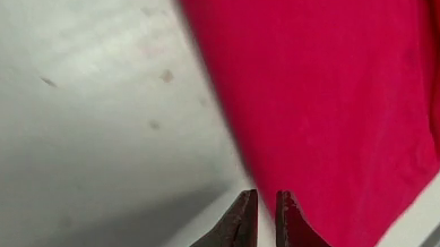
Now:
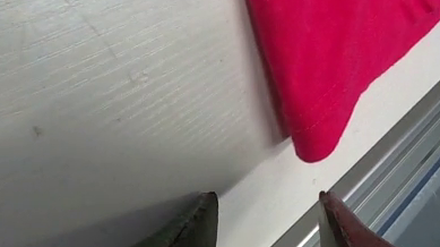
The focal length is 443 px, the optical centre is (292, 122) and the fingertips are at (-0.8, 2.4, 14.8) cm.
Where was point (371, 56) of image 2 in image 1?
[377, 223]
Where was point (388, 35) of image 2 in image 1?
[390, 204]
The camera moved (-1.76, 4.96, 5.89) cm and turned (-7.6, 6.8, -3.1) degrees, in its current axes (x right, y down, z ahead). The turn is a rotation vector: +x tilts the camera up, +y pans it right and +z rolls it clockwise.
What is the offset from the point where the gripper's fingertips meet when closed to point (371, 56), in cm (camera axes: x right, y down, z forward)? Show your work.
Match in image 1: (377, 223)
Lens distortion: small
With the camera's turn undone = (377, 223) rotated by (7.6, -6.8, 3.1) degrees = (318, 164)
Parallax in y = 164 - 56 = 108 px
Pixels from centre = 164 - 122 = 42 px
Depth = (focal length * move down - pixels from centre * move ahead) / parallax = (443 * 4.96 - 42 * 5.89) / 108 = (2197.28 - 247.38) / 108 = 1949.9 / 108 = 18.1 cm
Right of the camera = (x - centre x) * depth / focal length = (371 - 292) * 18.1 / 443 = 3.2 cm
Down from the camera = (y - centre y) * depth / focal length = (56 - 122) * 18.1 / 443 = -2.7 cm
Offset = (right, down, depth) - fingertips = (3.2, -2.7, 18.1) - (-0.8, 2.4, 14.8) = (4.0, -5.1, 3.3) cm
Would the fingertips close on that exact spot? no
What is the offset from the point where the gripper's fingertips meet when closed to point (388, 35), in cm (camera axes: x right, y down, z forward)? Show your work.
Match in image 1: (390, 204)
Lens distortion: small
With the camera's turn undone = (390, 204) rotated by (7.6, -6.8, 3.1) degrees = (332, 147)
Parallax in y = 147 - 35 = 112 px
Pixels from centre = 147 - 122 = 25 px
Depth = (focal length * move down - pixels from centre * move ahead) / parallax = (443 * 4.96 - 25 * 5.89) / 112 = (2197.28 - 147.25) / 112 = 2050.03 / 112 = 18.3 cm
Right of the camera = (x - centre x) * depth / focal length = (388 - 292) * 18.3 / 443 = 4.0 cm
Down from the camera = (y - centre y) * depth / focal length = (35 - 122) * 18.3 / 443 = -3.6 cm
Offset = (right, down, depth) - fingertips = (4.0, -3.6, 18.3) - (-0.8, 2.4, 14.8) = (4.8, -6.0, 3.5) cm
Would the fingertips close on that exact spot? no
